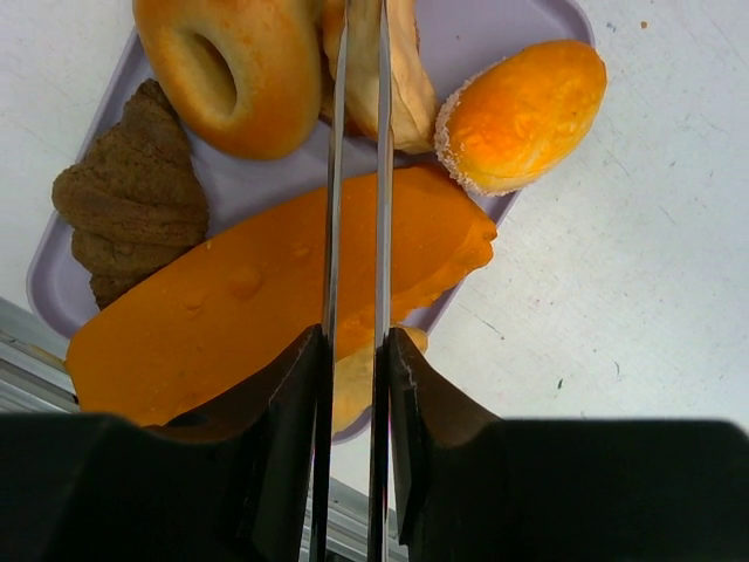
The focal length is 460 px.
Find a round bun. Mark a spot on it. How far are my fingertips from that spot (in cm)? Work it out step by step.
Where the fingertips would meet: pixel (355, 338), depth: about 14.9 cm
Round bun: pixel (521, 114), depth: about 20.5 cm
Ahead = object depth - fingertip depth = 20.5 - 14.9 = 5.6 cm
Right of the fingertips: about 7.2 cm
Down from the fingertips: about -9.5 cm
Straight-line distance = sqrt(ahead^2 + right^2 + down^2) = sqrt(5.6^2 + 7.2^2 + (-9.5)^2) = 13.2 cm
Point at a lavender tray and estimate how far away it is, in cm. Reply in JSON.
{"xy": [469, 34], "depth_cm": 25.5}
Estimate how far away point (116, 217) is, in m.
0.208
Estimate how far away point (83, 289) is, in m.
0.265
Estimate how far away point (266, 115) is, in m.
0.205
